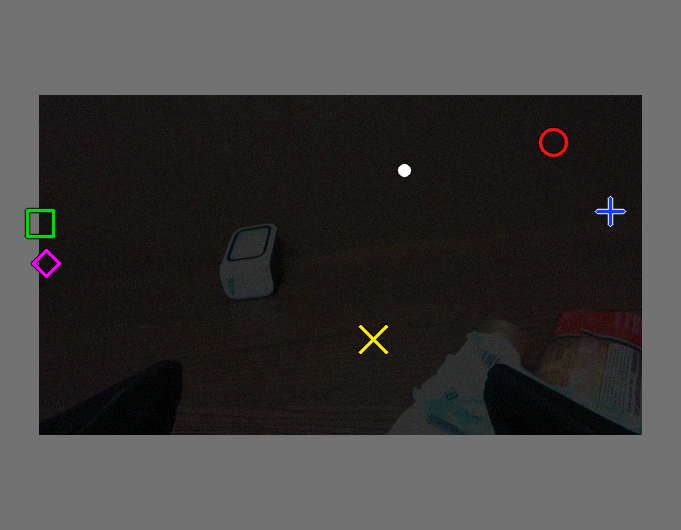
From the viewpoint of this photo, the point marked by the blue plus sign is 534 mm away.
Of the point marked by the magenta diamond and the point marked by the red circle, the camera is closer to the point marked by the red circle.
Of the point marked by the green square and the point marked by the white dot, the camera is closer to the point marked by the white dot.
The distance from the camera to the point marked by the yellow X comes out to 386 mm.
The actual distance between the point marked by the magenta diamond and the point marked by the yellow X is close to 930 mm.
